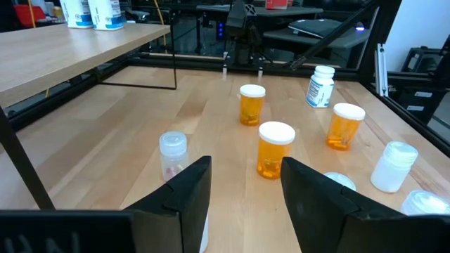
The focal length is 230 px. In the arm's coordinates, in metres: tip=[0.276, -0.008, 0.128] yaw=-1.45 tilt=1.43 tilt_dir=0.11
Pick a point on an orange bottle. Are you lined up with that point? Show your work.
Orange bottle: at (349, 113)
Where the gripper would land if lowered straight down: below the picture
Offset right in the picture: about 0.178 m
Offset up in the picture: about 0.228 m
Picture right, in the arm's axes = (cos(yaw), sin(yaw)) = (cos(-1.45), sin(-1.45)) = (0.121, -0.993)
Picture up, in the arm's axes = (-sin(yaw), cos(yaw)) = (0.993, 0.121)
Move = offset right * picture right + offset up * picture up = 0.178 * (0.121, -0.993) + 0.228 * (0.993, 0.121) = (0.248, -0.149) m
Target = tip + move = (0.276, -0.008) + (0.248, -0.149) = (0.524, -0.157) m
Distance to move = sqrt(0.248^2 + (-0.149)^2) = 0.289 m
Lined up (within 0.02 m)? 0.289 >= 0.02, so no
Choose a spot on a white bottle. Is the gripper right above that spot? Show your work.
White bottle: at (320, 83)
Where the gripper would land if lowered straight down: below the picture
Offset right in the picture: about 0.193 m
Offset up in the picture: about 0.389 m
Picture right, in the arm's axes = (cos(yaw), sin(yaw)) = (cos(-1.45), sin(-1.45)) = (0.121, -0.993)
Picture up, in the arm's axes = (-sin(yaw), cos(yaw)) = (0.993, 0.121)
Move = offset right * picture right + offset up * picture up = 0.193 * (0.121, -0.993) + 0.389 * (0.993, 0.121) = (0.410, -0.145) m
Target = tip + move = (0.276, -0.008) + (0.410, -0.145) = (0.686, -0.153) m
Distance to move = sqrt(0.410^2 + (-0.145)^2) = 0.435 m
Lined up (within 0.02 m)? 0.435 >= 0.02, so no
